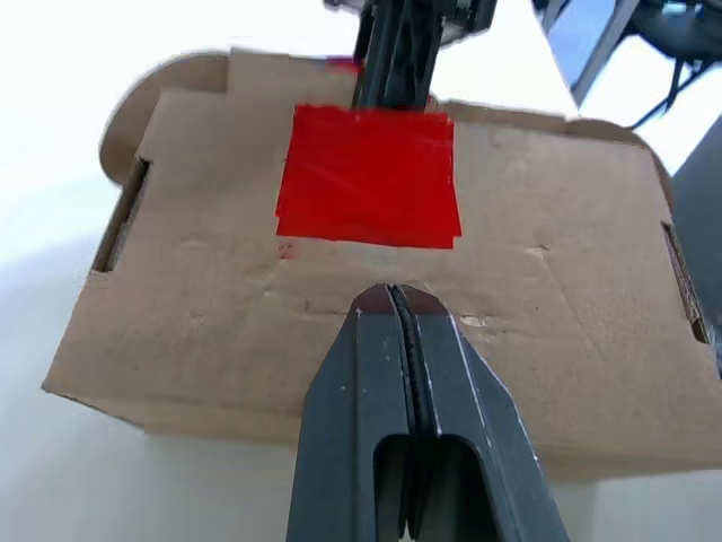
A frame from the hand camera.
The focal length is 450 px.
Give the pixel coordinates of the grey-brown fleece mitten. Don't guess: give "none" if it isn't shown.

none

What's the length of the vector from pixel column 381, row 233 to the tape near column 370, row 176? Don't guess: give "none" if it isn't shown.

roughly 0.7 inches

